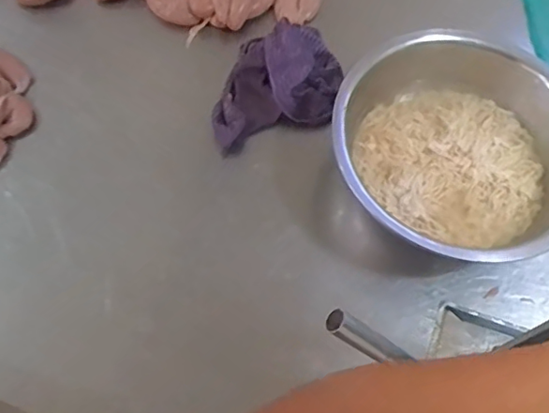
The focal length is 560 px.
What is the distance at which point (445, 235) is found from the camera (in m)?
0.728

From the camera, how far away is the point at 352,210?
83.3 cm

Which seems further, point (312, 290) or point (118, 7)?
point (118, 7)

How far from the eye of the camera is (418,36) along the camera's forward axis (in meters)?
0.746

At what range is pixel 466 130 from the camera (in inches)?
31.01

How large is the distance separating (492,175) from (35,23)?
736 millimetres

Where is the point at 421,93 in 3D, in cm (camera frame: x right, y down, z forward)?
(21.4, -16.5, 81.6)

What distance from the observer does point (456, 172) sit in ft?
2.483

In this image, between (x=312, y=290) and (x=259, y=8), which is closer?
(x=312, y=290)

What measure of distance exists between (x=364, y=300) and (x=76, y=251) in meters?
0.400

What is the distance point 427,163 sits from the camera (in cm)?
76.0

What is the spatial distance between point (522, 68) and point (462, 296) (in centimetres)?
30.7

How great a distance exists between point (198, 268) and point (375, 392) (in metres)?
0.437

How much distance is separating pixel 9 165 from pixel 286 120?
0.395m

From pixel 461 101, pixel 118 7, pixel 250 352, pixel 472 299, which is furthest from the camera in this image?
pixel 118 7

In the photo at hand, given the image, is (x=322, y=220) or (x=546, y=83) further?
(x=322, y=220)

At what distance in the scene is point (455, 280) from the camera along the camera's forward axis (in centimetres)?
73.9

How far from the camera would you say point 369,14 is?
3.089 ft

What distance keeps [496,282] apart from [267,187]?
13.08 inches

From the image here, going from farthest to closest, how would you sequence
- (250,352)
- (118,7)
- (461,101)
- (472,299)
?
(118,7)
(461,101)
(472,299)
(250,352)

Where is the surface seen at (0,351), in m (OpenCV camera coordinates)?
(-0.364, 0.192, 0.742)

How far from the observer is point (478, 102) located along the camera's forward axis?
2.647 feet

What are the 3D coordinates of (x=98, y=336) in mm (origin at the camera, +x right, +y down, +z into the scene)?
(-235, 174, 747)
